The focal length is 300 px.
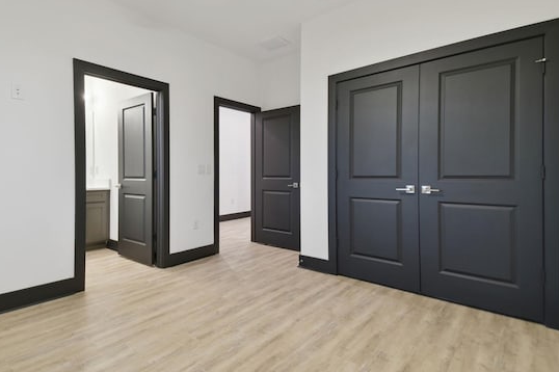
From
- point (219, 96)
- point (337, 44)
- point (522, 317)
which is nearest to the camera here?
point (522, 317)

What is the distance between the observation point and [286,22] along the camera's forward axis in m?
3.50

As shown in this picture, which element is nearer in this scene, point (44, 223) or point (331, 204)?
point (44, 223)

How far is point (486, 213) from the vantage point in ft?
8.11

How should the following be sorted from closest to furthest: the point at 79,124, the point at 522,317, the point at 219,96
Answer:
the point at 522,317
the point at 79,124
the point at 219,96

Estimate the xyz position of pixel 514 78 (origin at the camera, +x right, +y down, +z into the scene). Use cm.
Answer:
(178, -82, 234)

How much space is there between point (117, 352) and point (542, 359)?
2521 mm

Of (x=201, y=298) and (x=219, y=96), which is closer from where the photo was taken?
(x=201, y=298)

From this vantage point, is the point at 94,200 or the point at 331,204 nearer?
the point at 331,204

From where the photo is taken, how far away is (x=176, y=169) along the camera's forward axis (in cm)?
366

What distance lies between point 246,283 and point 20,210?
205cm

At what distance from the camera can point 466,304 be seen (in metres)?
2.57

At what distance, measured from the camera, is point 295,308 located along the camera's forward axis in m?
2.50

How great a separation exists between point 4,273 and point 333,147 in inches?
123

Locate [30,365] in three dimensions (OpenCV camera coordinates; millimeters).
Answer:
(-1419, 1019, 1722)

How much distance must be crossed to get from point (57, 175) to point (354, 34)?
10.4 ft

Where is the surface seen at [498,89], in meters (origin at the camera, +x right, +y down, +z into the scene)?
(1.70, -0.75, 2.40)

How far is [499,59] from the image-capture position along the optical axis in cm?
239

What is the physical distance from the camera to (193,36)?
381 centimetres

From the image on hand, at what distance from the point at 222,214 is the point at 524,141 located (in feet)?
19.4

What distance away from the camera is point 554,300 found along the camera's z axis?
221 cm

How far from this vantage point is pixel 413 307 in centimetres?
254

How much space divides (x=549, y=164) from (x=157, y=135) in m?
3.63
